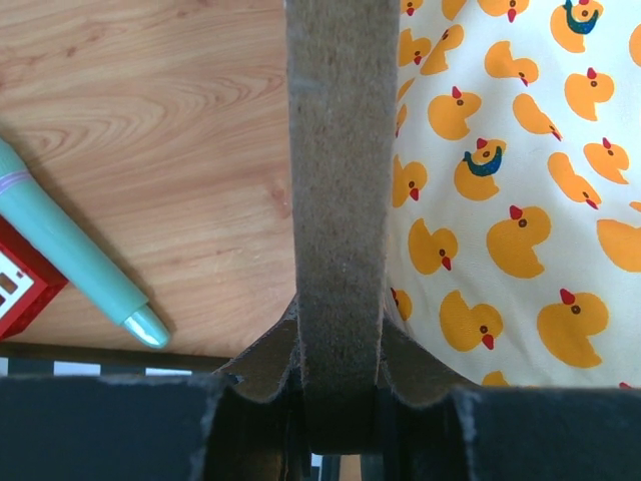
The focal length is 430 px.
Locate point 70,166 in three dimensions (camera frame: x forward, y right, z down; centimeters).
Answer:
(37.3, -20.9, -6.2)

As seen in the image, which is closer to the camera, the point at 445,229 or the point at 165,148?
the point at 445,229

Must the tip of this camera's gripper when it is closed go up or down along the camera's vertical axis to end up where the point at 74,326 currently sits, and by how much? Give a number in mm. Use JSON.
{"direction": "down", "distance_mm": 55}

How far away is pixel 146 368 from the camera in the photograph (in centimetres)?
34.3

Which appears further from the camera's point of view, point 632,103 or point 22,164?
point 22,164

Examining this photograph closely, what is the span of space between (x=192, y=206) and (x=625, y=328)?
0.316 meters

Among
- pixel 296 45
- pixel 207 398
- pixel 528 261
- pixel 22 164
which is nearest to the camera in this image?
pixel 207 398

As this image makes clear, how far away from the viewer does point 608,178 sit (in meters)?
0.217

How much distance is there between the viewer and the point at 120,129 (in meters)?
0.370

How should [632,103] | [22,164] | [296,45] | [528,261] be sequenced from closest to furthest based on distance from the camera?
[296,45] < [528,261] < [632,103] < [22,164]

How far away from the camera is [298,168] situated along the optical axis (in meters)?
0.062

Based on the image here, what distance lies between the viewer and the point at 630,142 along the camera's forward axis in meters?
0.220

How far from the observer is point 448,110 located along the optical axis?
0.733 feet

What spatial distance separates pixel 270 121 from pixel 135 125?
113mm

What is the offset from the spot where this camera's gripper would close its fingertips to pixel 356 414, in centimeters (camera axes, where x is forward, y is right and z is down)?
(-6.6, 0.0, 1.5)

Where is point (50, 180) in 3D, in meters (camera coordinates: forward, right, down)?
(0.374, -0.226, -0.050)

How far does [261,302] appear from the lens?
0.377 metres

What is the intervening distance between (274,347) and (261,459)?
0.041m

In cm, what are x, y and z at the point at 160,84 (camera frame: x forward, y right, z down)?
(36.7, -13.2, -13.0)

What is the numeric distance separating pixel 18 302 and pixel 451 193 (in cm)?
33.7

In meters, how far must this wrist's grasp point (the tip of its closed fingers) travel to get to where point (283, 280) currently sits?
0.230

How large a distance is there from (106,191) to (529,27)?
0.336 metres

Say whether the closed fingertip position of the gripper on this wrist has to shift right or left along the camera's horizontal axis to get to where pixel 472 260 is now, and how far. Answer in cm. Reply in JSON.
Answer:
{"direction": "right", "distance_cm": 6.5}

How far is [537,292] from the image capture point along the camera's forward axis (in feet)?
0.636

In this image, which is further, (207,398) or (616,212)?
(616,212)

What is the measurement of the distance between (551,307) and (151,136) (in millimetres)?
326

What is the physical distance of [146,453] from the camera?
31 millimetres
